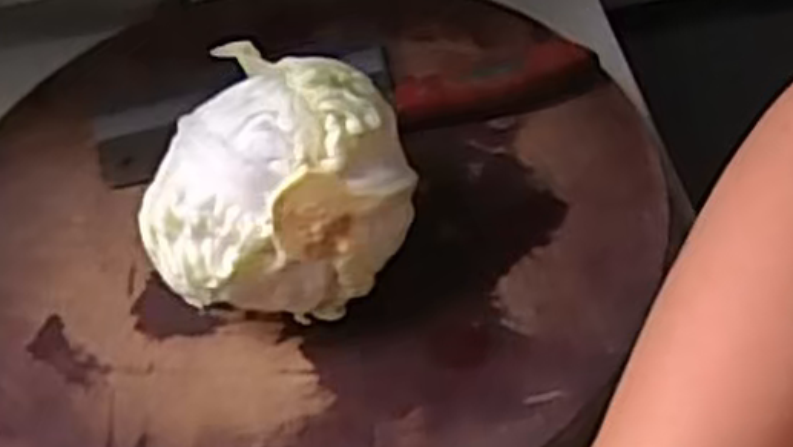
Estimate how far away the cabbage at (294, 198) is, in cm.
49.7
